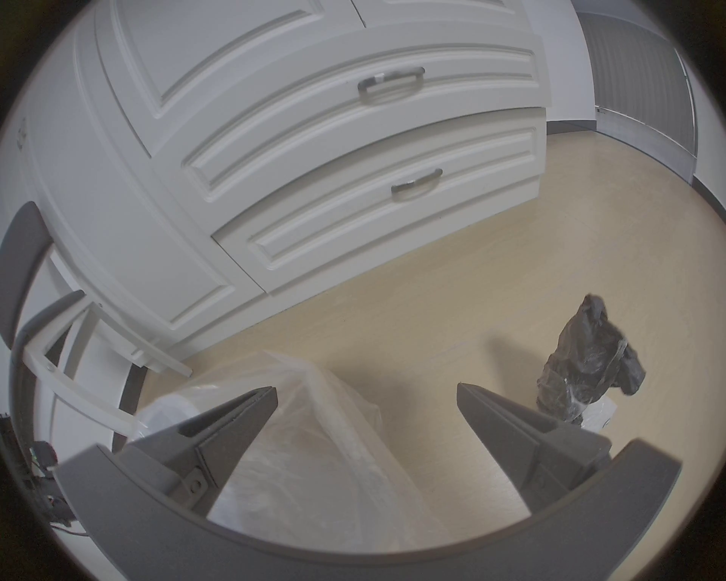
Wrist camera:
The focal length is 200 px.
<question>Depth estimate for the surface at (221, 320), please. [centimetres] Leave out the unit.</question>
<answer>46.8</answer>
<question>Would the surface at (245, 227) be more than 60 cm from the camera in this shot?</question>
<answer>No.</answer>
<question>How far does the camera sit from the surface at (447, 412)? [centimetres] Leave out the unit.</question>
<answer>23.6</answer>
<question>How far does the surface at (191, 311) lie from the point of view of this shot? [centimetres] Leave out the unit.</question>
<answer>41.6</answer>
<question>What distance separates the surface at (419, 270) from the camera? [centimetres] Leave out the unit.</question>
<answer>41.9</answer>
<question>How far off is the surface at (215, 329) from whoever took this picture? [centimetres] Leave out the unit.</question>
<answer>48.5</answer>
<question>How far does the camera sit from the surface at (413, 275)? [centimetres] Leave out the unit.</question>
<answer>41.6</answer>
